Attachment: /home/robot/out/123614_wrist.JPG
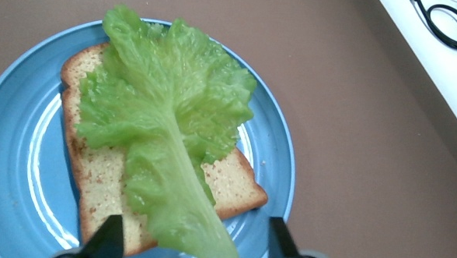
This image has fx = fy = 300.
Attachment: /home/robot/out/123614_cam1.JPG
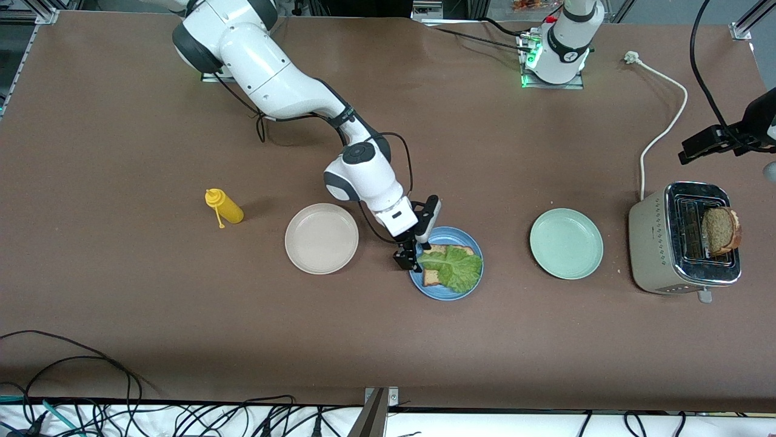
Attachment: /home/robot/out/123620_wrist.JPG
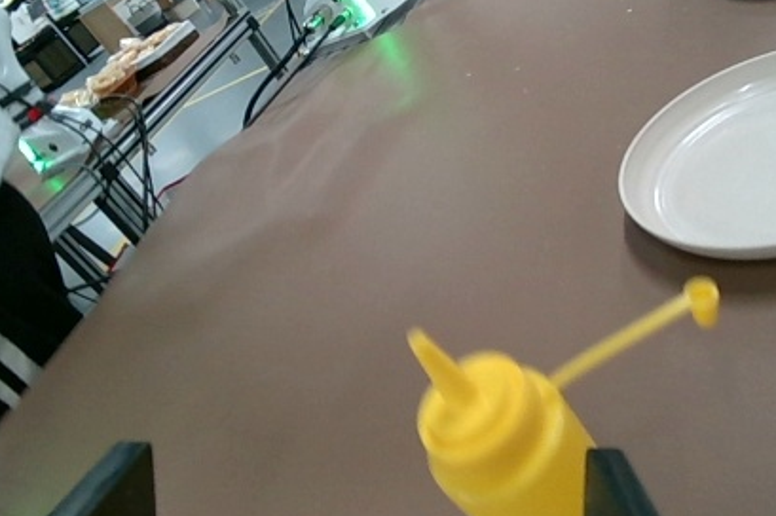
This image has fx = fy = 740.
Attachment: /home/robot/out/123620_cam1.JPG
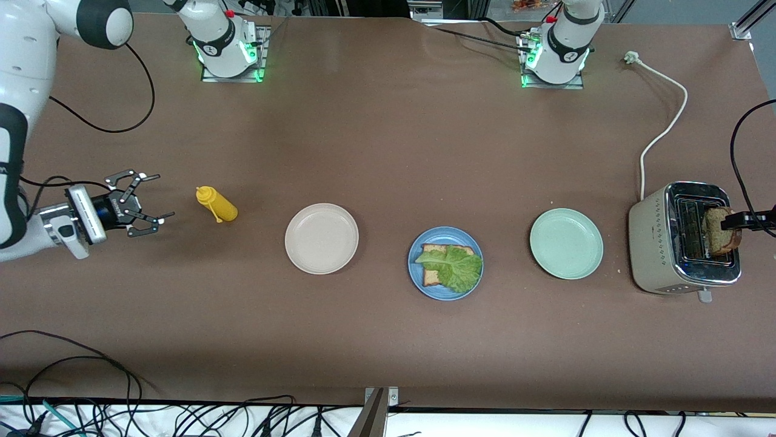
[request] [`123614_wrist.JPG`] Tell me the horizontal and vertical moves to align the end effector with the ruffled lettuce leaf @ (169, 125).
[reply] Left: 17 millimetres / up: 54 millimetres
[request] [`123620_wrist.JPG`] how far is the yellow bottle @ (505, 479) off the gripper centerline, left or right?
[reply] Right: 35 millimetres
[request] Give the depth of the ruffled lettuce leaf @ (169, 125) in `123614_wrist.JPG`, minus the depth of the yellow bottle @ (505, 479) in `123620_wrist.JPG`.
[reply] -37 millimetres
